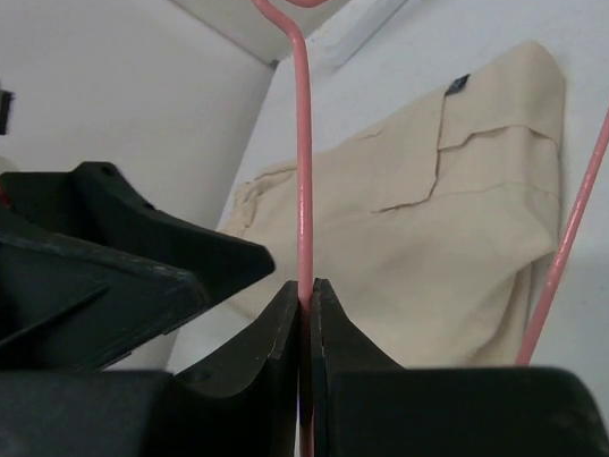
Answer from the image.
<question>Where along the depth axis is point [62, 107], counting from the camera?
a. 32.0 inches b. 7.8 inches c. 12.5 inches d. 20.0 inches</question>
<answer>a.</answer>
<question>Out of point [25, 134] and point [150, 8], which one is the farther away?
a. point [25, 134] b. point [150, 8]</question>
<answer>b.</answer>
<question>Tell me how far it is between point [39, 58] and point [589, 152].
a. 51.5 inches b. 34.3 inches</question>
<answer>b.</answer>
<question>depth from camera for point [513, 124]
a. 10.8 inches b. 16.7 inches</question>
<answer>a.</answer>
